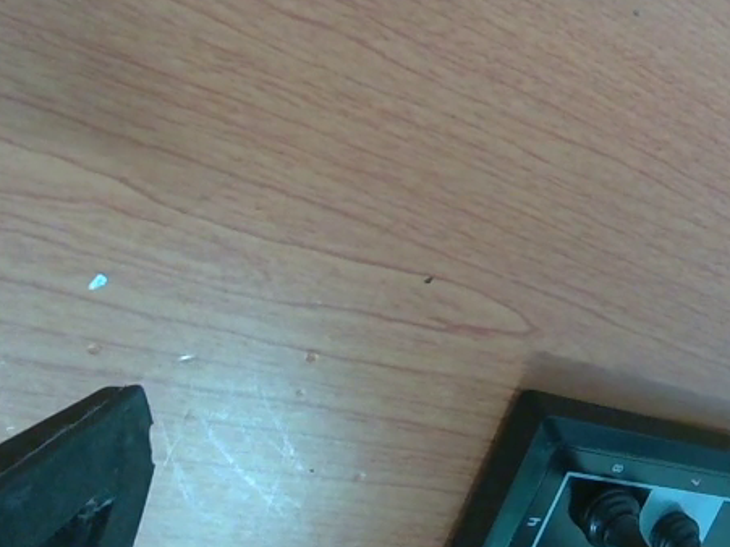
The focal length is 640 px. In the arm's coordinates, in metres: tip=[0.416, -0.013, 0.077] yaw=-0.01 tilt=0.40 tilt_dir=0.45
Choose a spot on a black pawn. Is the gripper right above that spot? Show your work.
Black pawn: at (677, 531)
Going straight down, the gripper lands at: (349, 279)
Error right in the image ≈ 0.091 m
Error up in the image ≈ -0.086 m
Image right, in the arm's axes = (cos(yaw), sin(yaw)) = (cos(-0.01), sin(-0.01)) = (1.000, -0.010)
Image up, in the arm's axes = (-sin(yaw), cos(yaw)) = (0.010, 1.000)
Move = error right × image right + error up × image up = 0.091 × (1.000, -0.010) + (-0.086) × (0.010, 1.000) = (0.090, -0.087) m
Target = tip + move = (0.416, -0.013) + (0.090, -0.087) = (0.506, -0.100) m
Length of the move = √(0.090² + (-0.087)²) = 0.125 m
Lined up (within 0.02 m)? 0.125 ≥ 0.02, so no
